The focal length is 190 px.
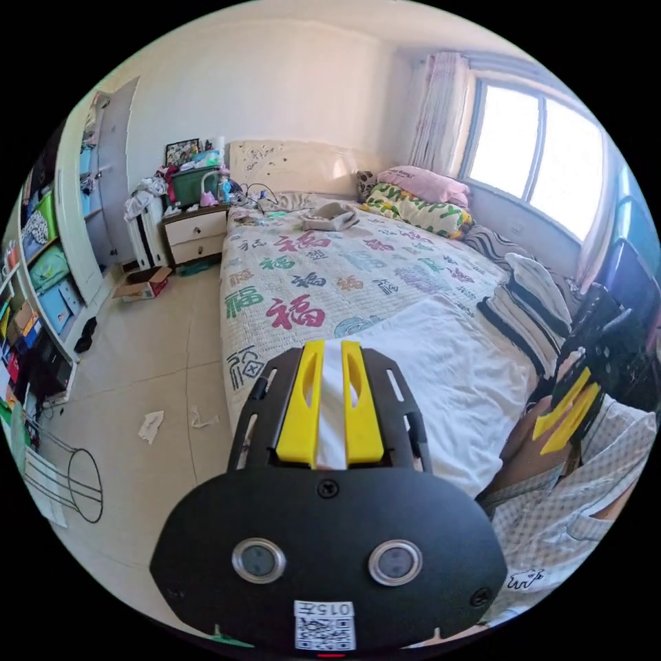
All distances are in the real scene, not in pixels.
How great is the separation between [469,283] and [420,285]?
1.090 feet

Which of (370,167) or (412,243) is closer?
(412,243)

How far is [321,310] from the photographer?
17.82 inches

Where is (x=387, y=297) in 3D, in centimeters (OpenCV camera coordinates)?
(15.2, -10.9, 52.3)

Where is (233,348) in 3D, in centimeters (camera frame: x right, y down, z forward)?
(-20.2, 2.6, 36.0)

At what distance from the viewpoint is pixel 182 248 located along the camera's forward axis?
130.8 cm

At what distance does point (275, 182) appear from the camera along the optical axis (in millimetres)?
1654

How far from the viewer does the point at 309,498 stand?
42mm

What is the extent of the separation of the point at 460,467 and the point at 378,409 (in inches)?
11.00

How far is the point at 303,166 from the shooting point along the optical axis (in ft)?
5.45

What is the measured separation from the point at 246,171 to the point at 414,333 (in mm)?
2268

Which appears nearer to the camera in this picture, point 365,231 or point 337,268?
point 337,268

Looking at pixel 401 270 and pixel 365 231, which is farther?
pixel 365 231

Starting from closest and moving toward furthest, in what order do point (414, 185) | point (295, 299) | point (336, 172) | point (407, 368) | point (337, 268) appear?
point (407, 368) → point (295, 299) → point (337, 268) → point (414, 185) → point (336, 172)

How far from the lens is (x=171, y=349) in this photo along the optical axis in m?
0.91

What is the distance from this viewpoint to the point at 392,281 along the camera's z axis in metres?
0.59

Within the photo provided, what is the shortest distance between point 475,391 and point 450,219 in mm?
1565

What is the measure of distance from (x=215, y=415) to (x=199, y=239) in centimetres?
150.0

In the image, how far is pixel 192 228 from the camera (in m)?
1.24

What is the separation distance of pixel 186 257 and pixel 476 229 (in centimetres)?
265.3

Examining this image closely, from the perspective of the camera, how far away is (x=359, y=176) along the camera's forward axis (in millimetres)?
1876

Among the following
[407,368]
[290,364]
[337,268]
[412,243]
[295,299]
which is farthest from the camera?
[412,243]

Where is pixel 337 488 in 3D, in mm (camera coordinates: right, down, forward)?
(1, 44, 46)
